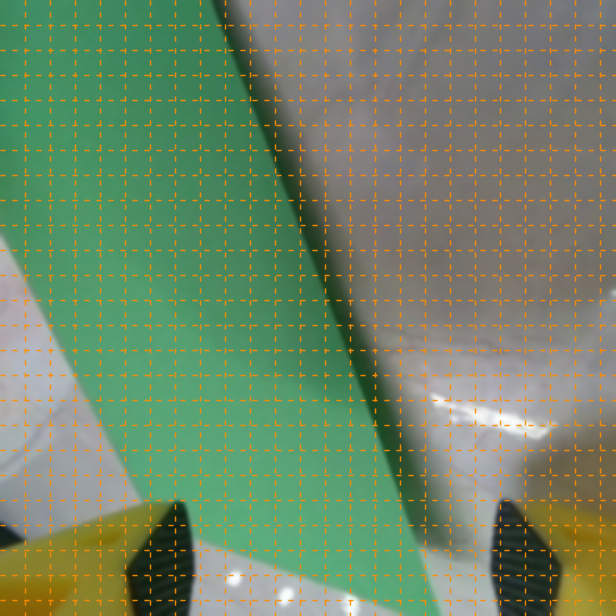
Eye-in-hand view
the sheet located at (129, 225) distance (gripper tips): 2.6 inches
